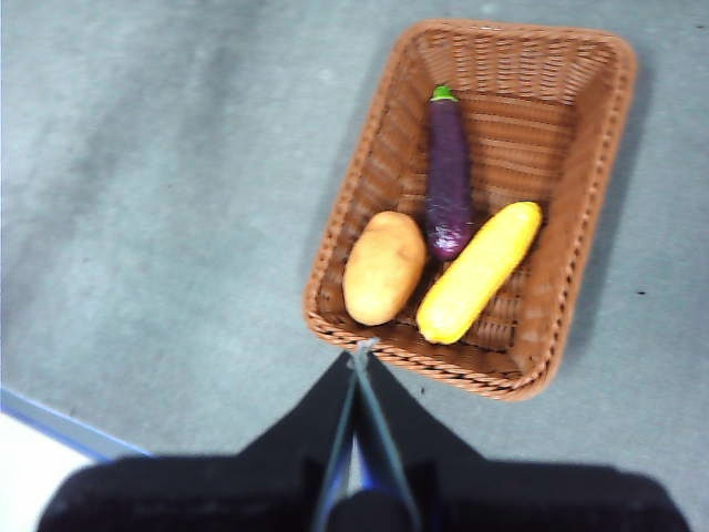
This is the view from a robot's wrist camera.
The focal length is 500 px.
Report the depth value at the bumpy yellow vegetable at column 479, row 273. I need it in inches.

15

I'd like the distance from the camera to the purple eggplant. I need it in inches.

16

